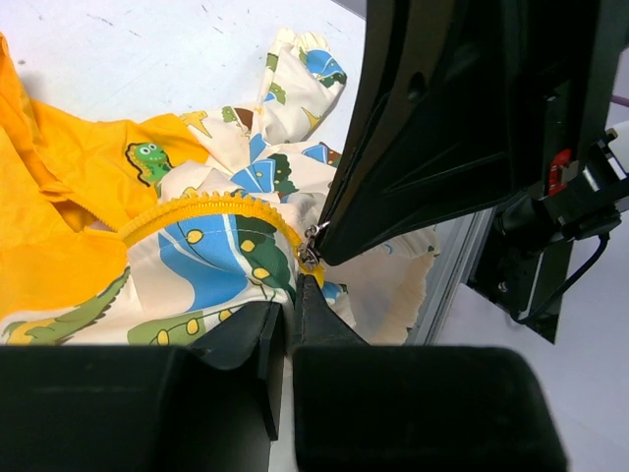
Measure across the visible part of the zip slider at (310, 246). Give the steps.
True size ≈ 1.9 cm
Edge pixels: (306, 267), (316, 225)
Size in pixels = √((316 − 306)² + (267 − 225)²) = 43 px
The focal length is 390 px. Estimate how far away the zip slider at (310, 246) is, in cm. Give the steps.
Depth = focal length × true size / size in pixels = 390 × 1.9 / 43 = 17.2 cm
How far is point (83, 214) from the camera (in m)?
0.338
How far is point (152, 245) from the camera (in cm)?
13.2
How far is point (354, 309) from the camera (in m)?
0.379
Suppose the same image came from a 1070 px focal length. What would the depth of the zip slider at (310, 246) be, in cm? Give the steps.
Depth = focal length × true size / size in pixels = 1070 × 1.9 / 43 = 47.3 cm
